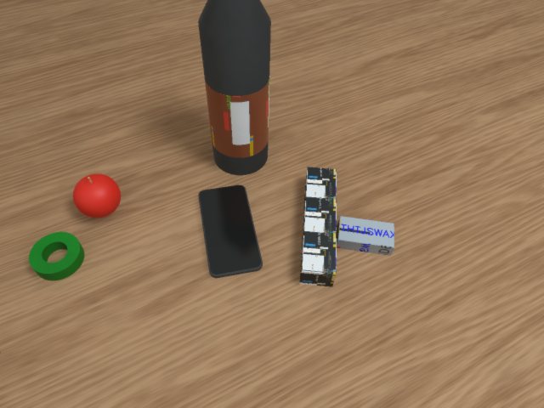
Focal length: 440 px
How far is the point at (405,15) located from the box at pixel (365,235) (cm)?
63.3 cm
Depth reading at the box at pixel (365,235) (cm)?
60.4 cm
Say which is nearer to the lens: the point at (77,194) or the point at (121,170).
The point at (77,194)
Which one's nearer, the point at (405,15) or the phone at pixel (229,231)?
The phone at pixel (229,231)
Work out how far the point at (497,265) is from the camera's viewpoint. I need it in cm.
60.6 cm
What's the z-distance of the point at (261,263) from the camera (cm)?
59.0 cm
